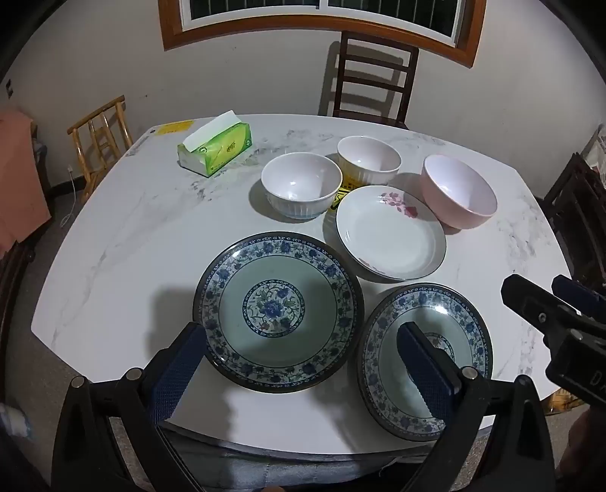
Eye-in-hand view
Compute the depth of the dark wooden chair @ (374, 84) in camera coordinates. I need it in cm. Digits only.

78.5

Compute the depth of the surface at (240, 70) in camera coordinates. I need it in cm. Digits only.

82.9

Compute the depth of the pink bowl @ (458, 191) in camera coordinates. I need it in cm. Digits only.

36.4

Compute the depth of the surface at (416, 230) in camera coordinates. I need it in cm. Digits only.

33.7

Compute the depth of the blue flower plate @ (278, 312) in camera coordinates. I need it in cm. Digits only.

26.7

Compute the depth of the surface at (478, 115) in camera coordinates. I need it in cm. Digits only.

87.0

